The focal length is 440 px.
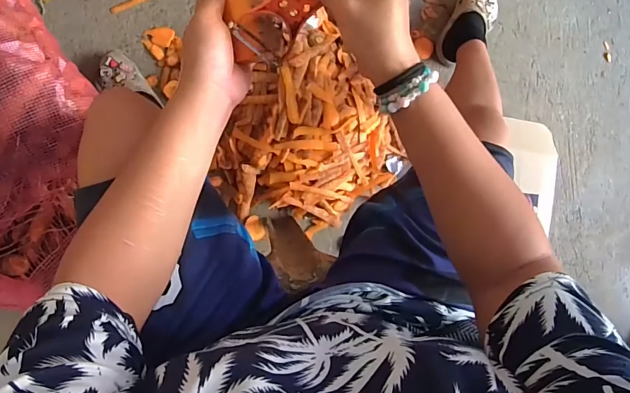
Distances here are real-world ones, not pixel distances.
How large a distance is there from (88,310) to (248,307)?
0.16 m

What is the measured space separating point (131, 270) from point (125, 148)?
0.328 ft

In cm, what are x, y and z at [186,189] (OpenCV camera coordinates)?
(-10.1, -0.5, 33.5)

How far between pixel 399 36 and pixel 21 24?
0.62 metres

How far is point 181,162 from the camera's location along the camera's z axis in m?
0.32

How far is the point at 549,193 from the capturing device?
0.84 meters

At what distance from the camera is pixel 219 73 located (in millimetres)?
328

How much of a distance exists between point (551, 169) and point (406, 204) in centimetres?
54.7

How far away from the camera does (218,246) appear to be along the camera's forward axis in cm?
39.0

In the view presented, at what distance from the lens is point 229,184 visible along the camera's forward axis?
0.81 metres

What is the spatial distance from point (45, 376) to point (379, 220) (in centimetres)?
40.0

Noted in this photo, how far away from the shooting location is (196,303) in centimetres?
36.4

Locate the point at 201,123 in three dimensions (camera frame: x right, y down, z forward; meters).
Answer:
(-0.089, -0.057, 0.329)

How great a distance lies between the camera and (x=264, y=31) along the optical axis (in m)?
0.34

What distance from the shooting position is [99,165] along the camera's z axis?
33.9cm

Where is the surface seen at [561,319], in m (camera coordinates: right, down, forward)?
(0.167, 0.088, 0.249)

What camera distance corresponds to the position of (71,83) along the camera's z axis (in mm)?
631
